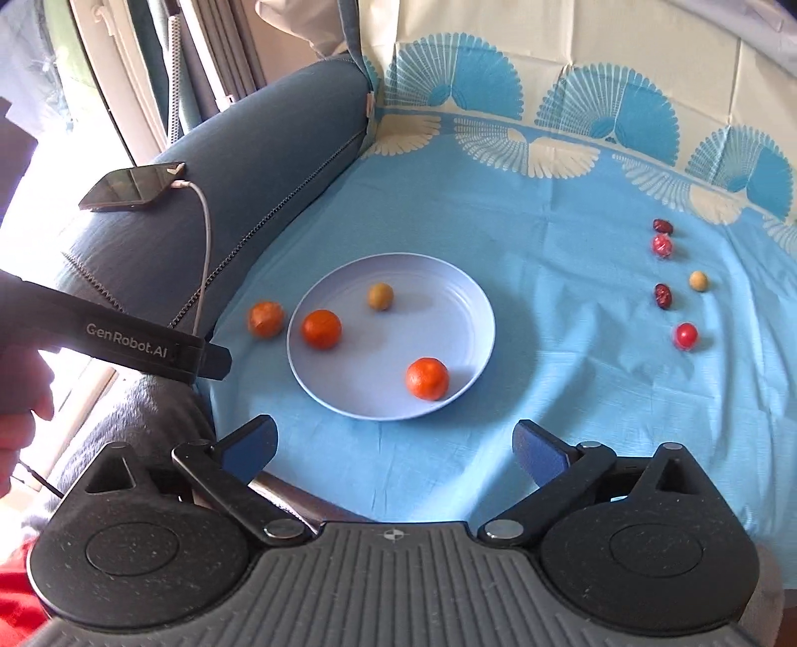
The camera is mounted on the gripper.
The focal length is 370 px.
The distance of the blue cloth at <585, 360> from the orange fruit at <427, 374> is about 150 mm.
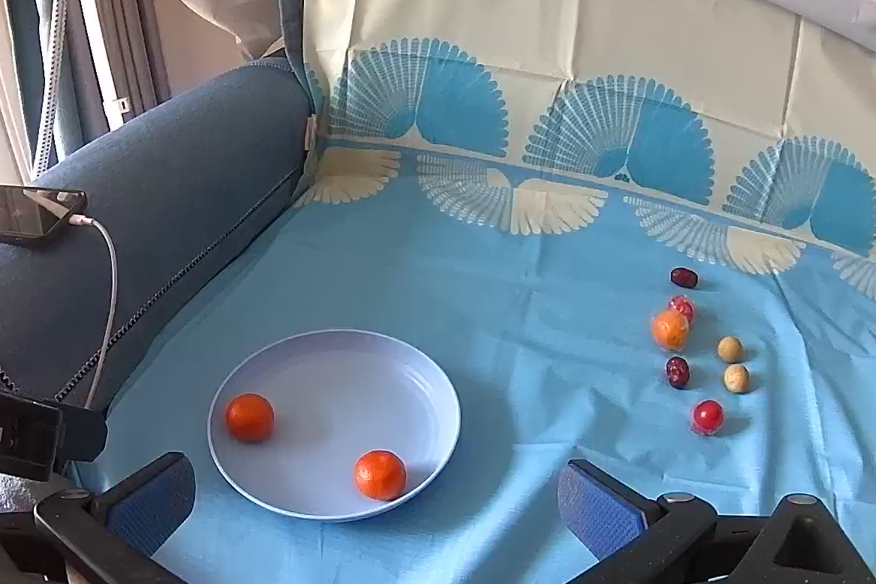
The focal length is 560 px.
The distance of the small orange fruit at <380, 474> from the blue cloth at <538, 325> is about 248 mm.
